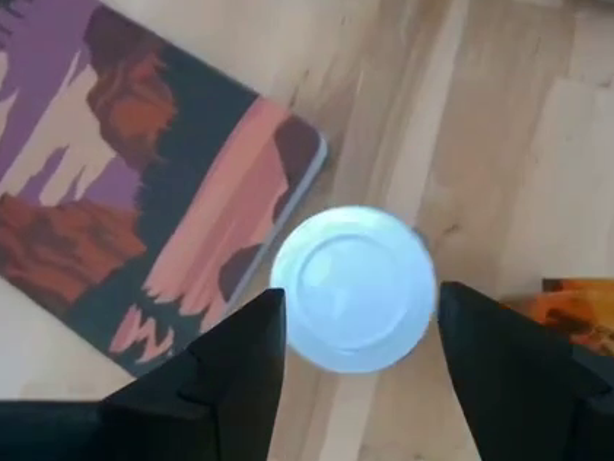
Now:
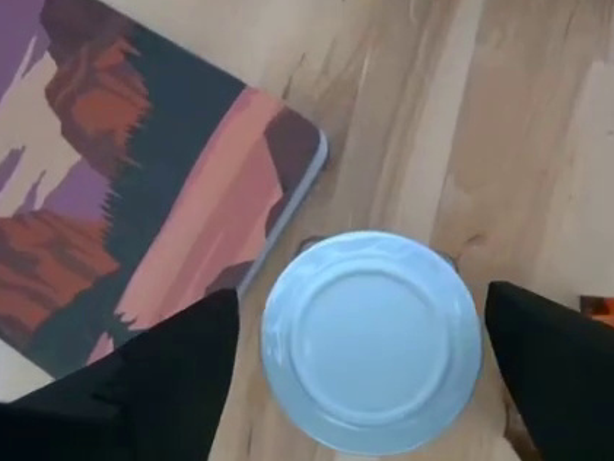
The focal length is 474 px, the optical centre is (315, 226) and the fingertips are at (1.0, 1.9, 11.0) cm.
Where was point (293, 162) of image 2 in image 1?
[298, 160]
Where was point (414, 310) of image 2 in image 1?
[386, 265]
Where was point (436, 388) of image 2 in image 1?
[398, 325]
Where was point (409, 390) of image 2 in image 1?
[381, 324]
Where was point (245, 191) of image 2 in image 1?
[256, 185]
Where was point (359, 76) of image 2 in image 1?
[355, 88]
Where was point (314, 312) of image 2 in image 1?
[307, 264]
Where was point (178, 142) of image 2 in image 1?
[200, 142]
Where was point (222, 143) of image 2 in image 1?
[237, 144]
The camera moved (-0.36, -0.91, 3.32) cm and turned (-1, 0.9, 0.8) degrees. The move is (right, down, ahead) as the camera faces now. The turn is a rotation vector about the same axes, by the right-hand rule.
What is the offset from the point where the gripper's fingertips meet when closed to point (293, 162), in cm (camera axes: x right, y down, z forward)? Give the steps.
Match in image 1: (298, 160)
Lens distortion: small
With the camera's turn undone = (298, 160) rotated by (1, -0.9, -0.8) degrees = (290, 152)
Parallax in y = 152 - 162 = -10 px
Pixels from centre = 152 - 226 = -74 px
Depth = (focal length * move down - pixels from centre * move ahead) / parallax = (474 * (-0.91) - (-74) * 3.32) / (-10) = (-431.34 - (-245.68)) / (-10) = -185.66 / (-10) = 18.6 cm
Right of the camera = (x - centre x) * depth / focal length = (293 - 315) * 18.6 / 474 = -0.9 cm
Down from the camera = (y - centre y) * depth / focal length = (162 - 226) * 18.6 / 474 = -2.5 cm
Offset = (right, down, depth) - fingertips = (-0.9, -2.5, 18.6) - (1.0, 1.9, 11.0) = (-1.9, -4.4, 7.6) cm
Is that point where the fingertips would close? no
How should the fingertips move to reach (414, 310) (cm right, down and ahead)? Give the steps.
Match in image 1: (386, 265)
Lens distortion: small
With the camera's turn undone = (386, 265) rotated by (1, -0.9, -0.8) degrees = (379, 256)
Parallax in y = 256 - 310 = -54 px
Pixels from centre = 256 - 226 = 30 px
Depth = (focal length * move down - pixels from centre * move ahead) / parallax = (474 * (-0.91) - 30 * 3.32) / (-54) = (-431.34 - 99.6) / (-54) = -530.94 / (-54) = 9.8 cm
Right of the camera = (x - centre x) * depth / focal length = (414 - 315) * 9.8 / 474 = 2.0 cm
Down from the camera = (y - centre y) * depth / focal length = (310 - 226) * 9.8 / 474 = 1.7 cm
Offset = (right, down, depth) - fingertips = (2.0, 1.7, 9.8) - (1.0, 1.9, 11.0) = (1.0, -0.2, -1.2) cm
Is that point where the fingertips would close? yes
